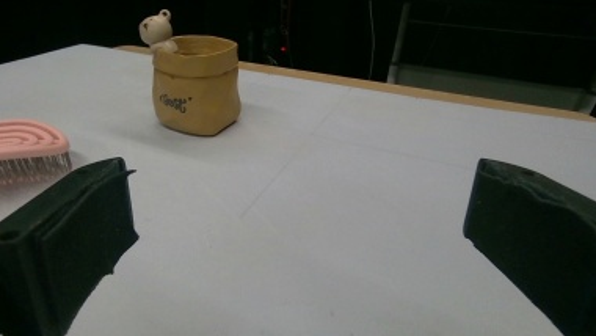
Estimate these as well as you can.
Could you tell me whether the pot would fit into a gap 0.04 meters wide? Nope.
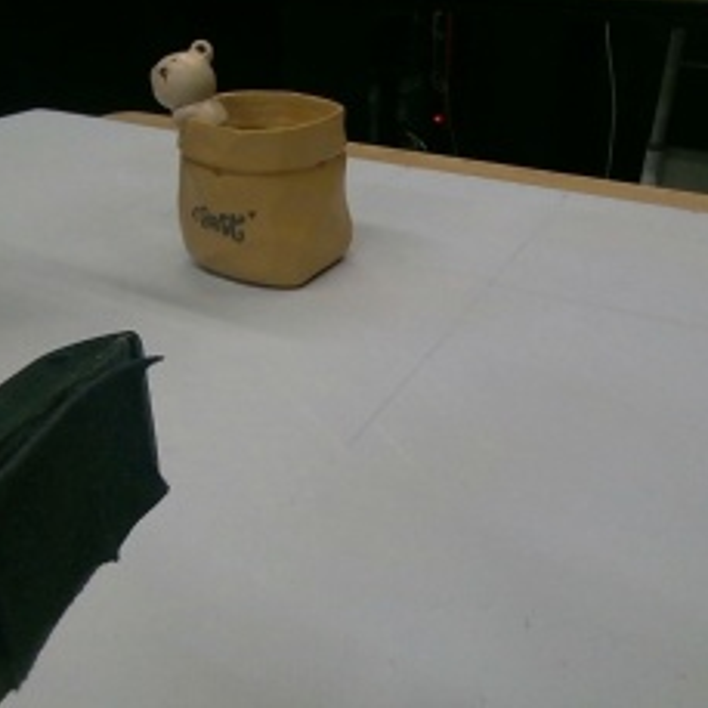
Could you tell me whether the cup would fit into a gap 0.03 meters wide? Nope.
